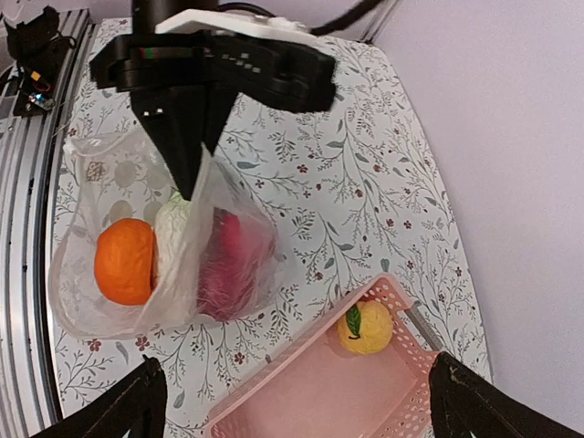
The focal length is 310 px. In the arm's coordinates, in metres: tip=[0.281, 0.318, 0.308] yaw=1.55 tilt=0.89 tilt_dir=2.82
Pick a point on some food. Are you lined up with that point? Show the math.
Food: pixel (124, 255)
Where the gripper would land, going straight down: (215, 348)
Error right in the picture ≈ -0.095 m
Error up in the picture ≈ 0.076 m
Picture right, in the arm's axes = (cos(yaw), sin(yaw)) = (cos(1.55), sin(1.55)) = (0.021, 1.000)
Picture up, in the arm's axes = (-sin(yaw), cos(yaw)) = (-1.000, 0.021)
Move = error right × picture right + error up × picture up = -0.095 × (0.021, 1.000) + 0.076 × (-1.000, 0.021) = (-0.078, -0.093) m
New position = tip + move = (0.281, 0.318) + (-0.078, -0.093) = (0.203, 0.225) m
Distance to move = √((-0.078)² + (-0.093)²) = 0.121 m
Lined up (within 0.02 m)? 0.121 ≥ 0.02, so no
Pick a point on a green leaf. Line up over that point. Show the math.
Green leaf: pixel (353, 315)
Where the gripper would land, going straight down: (215, 348)
Error right in the picture ≈ 0.158 m
Error up in the picture ≈ 0.039 m
Picture right, in the arm's axes = (cos(yaw), sin(yaw)) = (cos(1.55), sin(1.55)) = (0.021, 1.000)
Picture up, in the arm's axes = (-sin(yaw), cos(yaw)) = (-1.000, 0.021)
Move = error right × picture right + error up × picture up = 0.158 × (0.021, 1.000) + 0.039 × (-1.000, 0.021) = (-0.036, 0.159) m
New position = tip + move = (0.281, 0.318) + (-0.036, 0.159) = (0.245, 0.477) m
Distance to move = √((-0.036)² + 0.159²) = 0.163 m
Already lined up (within 0.02 m)? 0.163 ≥ 0.02, so no
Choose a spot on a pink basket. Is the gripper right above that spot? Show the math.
Pink basket: pixel (319, 391)
Where the gripper would land, going straight down: (215, 348)
Error right in the picture ≈ 0.137 m
Error up in the picture ≈ -0.062 m
Picture right, in the arm's axes = (cos(yaw), sin(yaw)) = (cos(1.55), sin(1.55)) = (0.021, 1.000)
Picture up, in the arm's axes = (-sin(yaw), cos(yaw)) = (-1.000, 0.021)
Move = error right × picture right + error up × picture up = 0.137 × (0.021, 1.000) + (-0.062) × (-1.000, 0.021) = (0.065, 0.136) m
New position = tip + move = (0.281, 0.318) + (0.065, 0.136) = (0.346, 0.454) m
Distance to move = √(0.065² + 0.136²) = 0.151 m
Lined up (within 0.02 m)? 0.151 ≥ 0.02, so no
